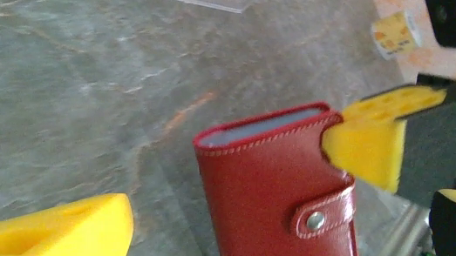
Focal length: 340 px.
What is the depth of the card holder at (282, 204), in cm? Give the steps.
Real size ≈ 7.3 cm
Edges: (212, 219), (353, 186)
Apparent size = √((353 − 212)² + (219 − 186)²) = 145 px
Depth = focal length × real size ÷ apparent size = 340 × 7.3 ÷ 145 = 17.1 cm
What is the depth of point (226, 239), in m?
0.169
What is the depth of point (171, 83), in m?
0.218
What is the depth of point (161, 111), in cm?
20.5
